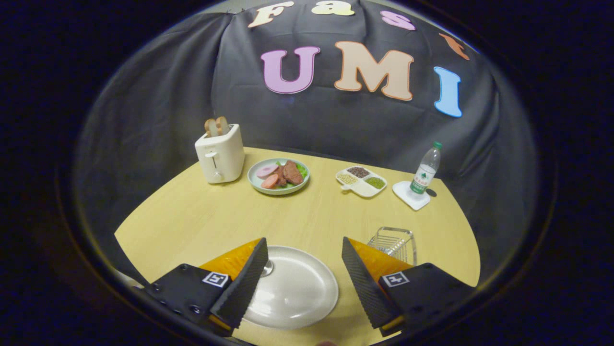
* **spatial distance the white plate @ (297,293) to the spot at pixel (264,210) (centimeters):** 26
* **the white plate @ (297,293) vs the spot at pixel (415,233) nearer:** white plate @ (297,293)
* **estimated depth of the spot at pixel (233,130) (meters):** 0.49
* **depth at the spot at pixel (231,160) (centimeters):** 46
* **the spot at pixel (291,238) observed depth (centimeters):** 33
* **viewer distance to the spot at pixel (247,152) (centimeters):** 74
